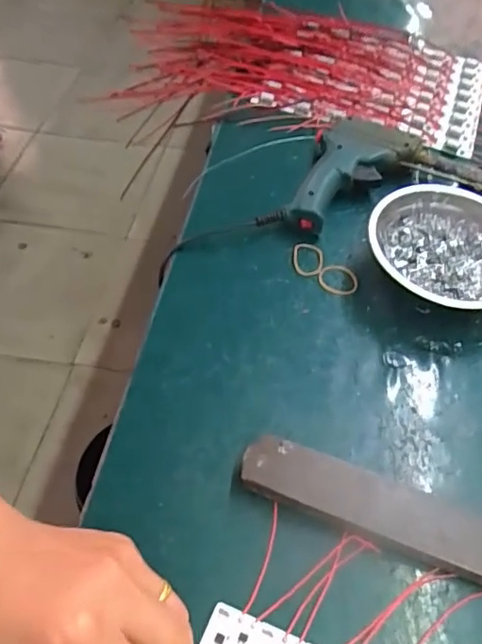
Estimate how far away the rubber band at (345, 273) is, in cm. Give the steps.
Edges: (317, 280), (357, 280)
Real size ≈ 3.2 cm
Size in pixels = 357 - 317 = 40 px
Focal length ≈ 550 px
Distance = focal length · real size / size in pixels = 550 · 3.2 / 40 = 44.0 cm
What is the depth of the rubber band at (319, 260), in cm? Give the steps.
Edges: (307, 243), (307, 277)
Real size ≈ 2.7 cm
Size in pixels = 277 - 243 = 34 px
Distance = focal length · real size / size in pixels = 550 · 2.7 / 34 = 43.7 cm
